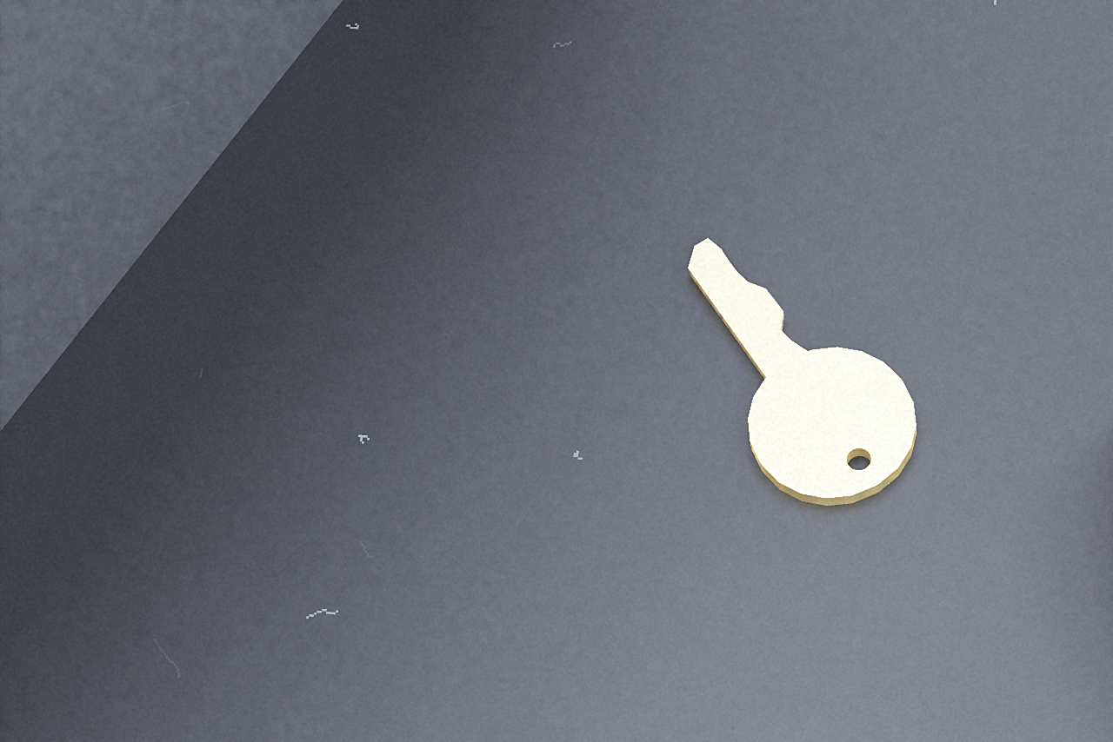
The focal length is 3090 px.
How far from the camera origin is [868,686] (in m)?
0.481

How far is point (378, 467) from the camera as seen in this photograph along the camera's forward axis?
0.510 m

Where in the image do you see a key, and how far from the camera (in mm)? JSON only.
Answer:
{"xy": [810, 397], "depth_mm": 502}

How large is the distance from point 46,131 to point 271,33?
6.0cm

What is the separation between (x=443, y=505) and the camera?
0.505 meters

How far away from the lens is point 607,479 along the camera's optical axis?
0.504m

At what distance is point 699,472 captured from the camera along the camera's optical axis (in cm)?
50.2

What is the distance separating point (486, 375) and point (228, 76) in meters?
0.070

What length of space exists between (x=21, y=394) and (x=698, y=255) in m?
0.117

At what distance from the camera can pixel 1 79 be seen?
473 millimetres

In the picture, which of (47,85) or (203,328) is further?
(203,328)

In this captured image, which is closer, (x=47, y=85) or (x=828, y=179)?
(x=47, y=85)

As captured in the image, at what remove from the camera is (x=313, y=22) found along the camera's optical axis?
21.57 inches

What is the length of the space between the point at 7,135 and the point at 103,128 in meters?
0.026

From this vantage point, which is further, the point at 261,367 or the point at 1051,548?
the point at 261,367

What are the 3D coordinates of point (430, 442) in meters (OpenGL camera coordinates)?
(-0.021, -0.012, -0.511)

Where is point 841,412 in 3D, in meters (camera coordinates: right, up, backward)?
(0.046, -0.007, -0.500)

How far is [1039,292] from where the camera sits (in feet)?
1.669
